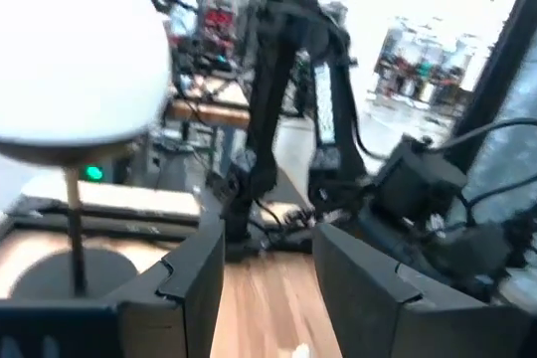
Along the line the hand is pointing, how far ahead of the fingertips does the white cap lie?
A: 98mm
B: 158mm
B
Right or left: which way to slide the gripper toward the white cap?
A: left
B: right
A
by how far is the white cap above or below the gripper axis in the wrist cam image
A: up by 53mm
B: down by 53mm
A
